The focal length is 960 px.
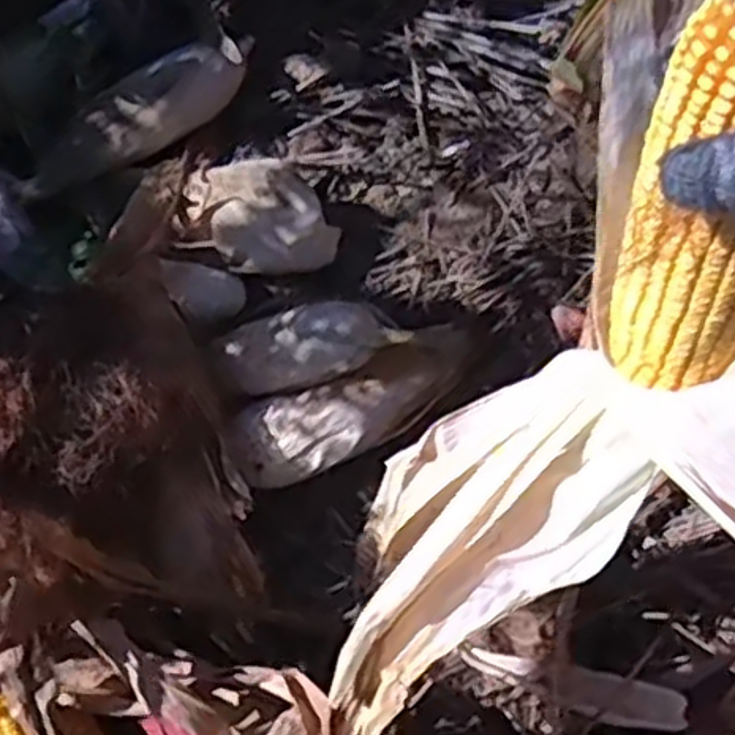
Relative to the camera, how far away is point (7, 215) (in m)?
0.74

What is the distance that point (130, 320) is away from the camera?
69.1 centimetres

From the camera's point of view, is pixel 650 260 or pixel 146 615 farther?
pixel 146 615

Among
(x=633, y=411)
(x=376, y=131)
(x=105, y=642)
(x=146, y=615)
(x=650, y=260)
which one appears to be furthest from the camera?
(x=376, y=131)

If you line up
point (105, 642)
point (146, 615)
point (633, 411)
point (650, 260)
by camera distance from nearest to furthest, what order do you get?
point (650, 260)
point (633, 411)
point (105, 642)
point (146, 615)

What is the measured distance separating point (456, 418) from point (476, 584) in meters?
0.09

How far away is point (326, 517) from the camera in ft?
2.49

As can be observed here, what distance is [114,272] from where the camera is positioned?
2.271 ft

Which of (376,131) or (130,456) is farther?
(376,131)

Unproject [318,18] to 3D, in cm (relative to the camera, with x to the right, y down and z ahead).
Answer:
(-4.3, -30.4, 85.4)

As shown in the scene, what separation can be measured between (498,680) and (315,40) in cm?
54.6

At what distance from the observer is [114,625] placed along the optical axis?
617 mm

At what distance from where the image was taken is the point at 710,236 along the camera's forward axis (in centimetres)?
38.3

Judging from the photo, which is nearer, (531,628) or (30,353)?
(30,353)

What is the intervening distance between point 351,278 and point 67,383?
0.26 meters

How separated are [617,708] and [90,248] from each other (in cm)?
51.3

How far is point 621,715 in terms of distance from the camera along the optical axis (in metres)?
0.71

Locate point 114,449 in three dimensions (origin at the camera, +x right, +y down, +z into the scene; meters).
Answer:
(-0.162, 0.053, 0.613)

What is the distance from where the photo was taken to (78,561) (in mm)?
608

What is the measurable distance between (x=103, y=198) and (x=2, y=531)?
0.944 ft

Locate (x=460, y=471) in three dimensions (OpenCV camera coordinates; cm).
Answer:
(4.9, 5.5, 51.0)

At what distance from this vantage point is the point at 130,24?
0.81 m

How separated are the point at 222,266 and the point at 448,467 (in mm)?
313
